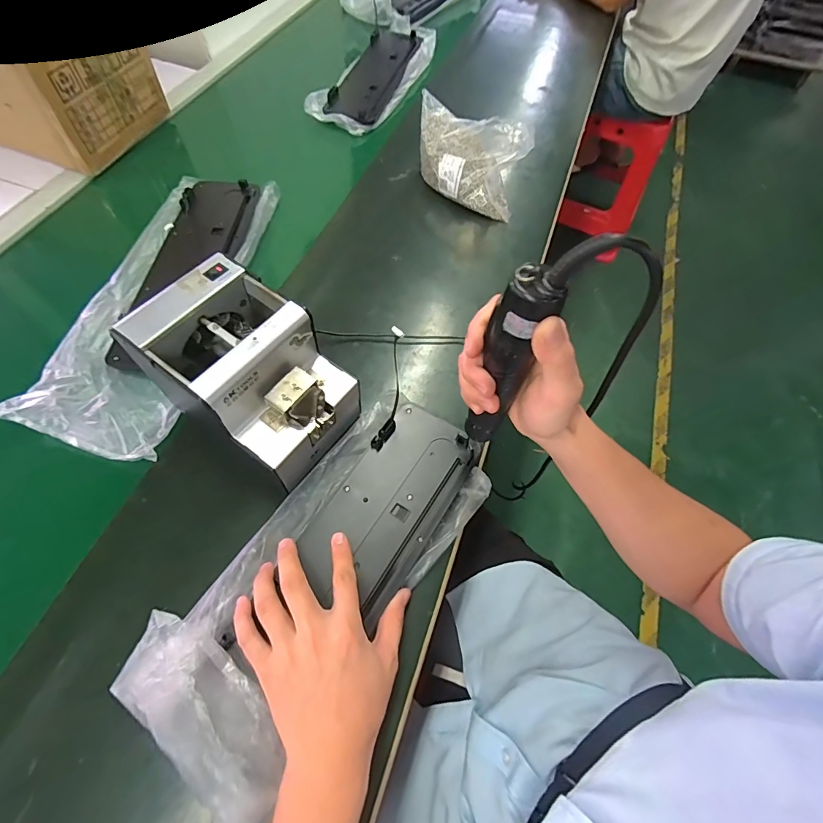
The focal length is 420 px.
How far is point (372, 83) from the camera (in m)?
0.88
